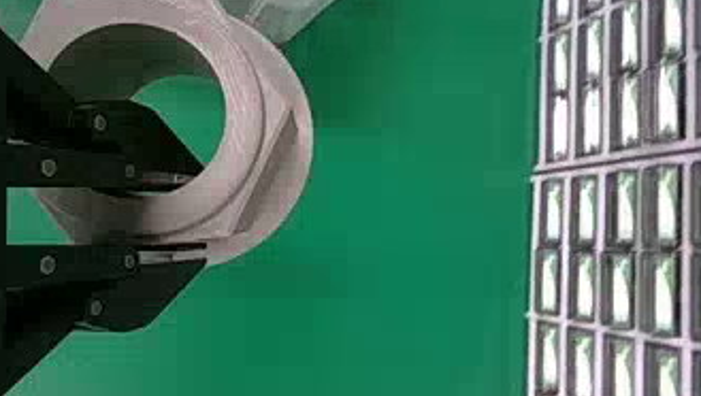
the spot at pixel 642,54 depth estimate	429 mm.
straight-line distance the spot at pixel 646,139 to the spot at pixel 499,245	183 mm.
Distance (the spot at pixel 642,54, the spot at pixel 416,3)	230 mm.
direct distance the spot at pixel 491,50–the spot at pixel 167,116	355 mm.
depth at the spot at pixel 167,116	365 mm.
